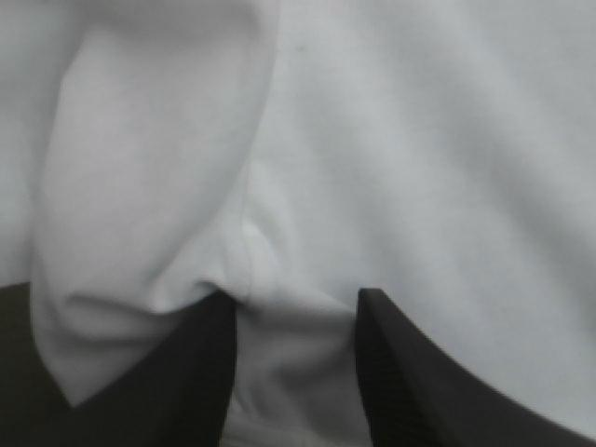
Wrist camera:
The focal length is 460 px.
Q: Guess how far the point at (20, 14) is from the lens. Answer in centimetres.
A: 10.9 cm
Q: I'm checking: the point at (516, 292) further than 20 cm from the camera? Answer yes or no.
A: No
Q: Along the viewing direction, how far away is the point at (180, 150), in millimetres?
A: 112 mm
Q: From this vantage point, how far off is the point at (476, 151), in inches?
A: 4.8 in
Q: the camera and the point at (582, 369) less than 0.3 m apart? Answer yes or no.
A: Yes
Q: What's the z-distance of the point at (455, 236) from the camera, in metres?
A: 0.123 m
